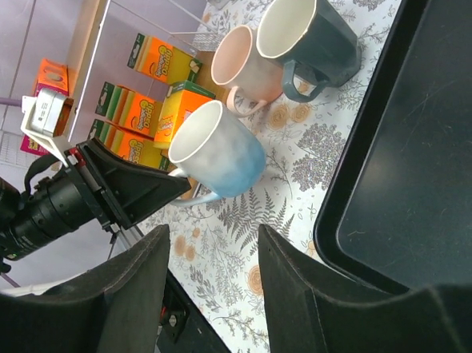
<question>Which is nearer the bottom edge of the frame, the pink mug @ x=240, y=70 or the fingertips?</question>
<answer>the fingertips</answer>
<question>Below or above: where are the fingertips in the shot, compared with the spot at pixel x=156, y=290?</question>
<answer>above</answer>
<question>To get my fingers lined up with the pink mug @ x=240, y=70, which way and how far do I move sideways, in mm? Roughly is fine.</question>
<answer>right 32 millimeters</answer>
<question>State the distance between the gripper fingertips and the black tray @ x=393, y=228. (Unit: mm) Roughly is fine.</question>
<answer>239 millimeters</answer>
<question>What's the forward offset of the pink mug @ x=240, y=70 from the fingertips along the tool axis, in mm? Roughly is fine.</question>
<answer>308 millimeters</answer>
